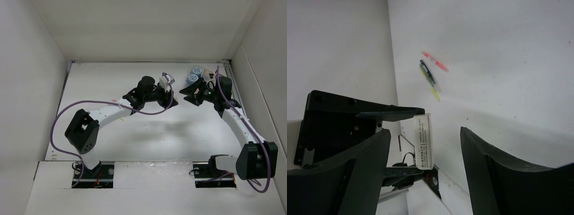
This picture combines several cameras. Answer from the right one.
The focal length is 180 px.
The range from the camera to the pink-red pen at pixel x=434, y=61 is 495 mm.
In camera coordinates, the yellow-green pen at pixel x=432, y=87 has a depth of 527 mm.
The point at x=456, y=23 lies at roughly 388 mm from the camera.
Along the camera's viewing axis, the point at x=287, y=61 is 683 mm out.
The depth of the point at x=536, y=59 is 249 mm.
